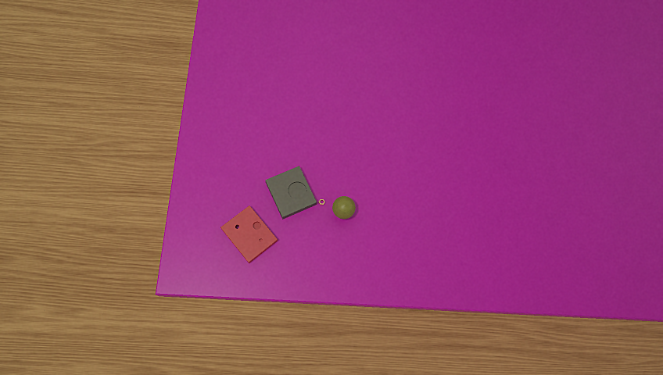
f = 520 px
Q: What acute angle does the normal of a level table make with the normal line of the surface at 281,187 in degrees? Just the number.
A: 0
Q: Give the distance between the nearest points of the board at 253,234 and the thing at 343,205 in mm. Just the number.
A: 105
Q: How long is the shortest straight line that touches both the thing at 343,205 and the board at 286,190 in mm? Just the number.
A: 28
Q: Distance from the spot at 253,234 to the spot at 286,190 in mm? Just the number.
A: 95
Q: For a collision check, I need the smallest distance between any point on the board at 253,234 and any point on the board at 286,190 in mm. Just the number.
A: 30
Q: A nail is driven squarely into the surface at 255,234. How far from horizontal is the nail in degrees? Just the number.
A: 89
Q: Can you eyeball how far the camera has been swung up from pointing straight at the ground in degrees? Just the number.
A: 19
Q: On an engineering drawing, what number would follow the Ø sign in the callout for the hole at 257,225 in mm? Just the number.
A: 14
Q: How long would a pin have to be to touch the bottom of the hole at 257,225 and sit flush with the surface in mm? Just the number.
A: 6
